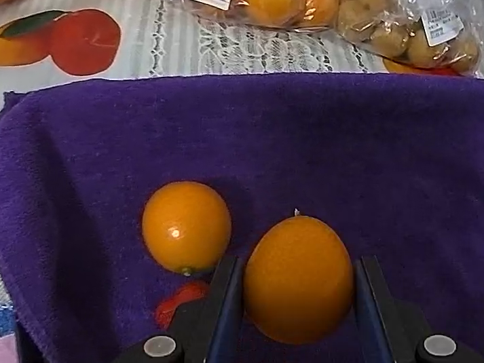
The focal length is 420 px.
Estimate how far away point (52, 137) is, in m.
0.143
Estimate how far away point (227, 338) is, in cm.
8.5
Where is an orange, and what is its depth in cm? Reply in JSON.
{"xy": [299, 279], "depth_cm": 10.3}
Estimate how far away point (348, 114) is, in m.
0.204
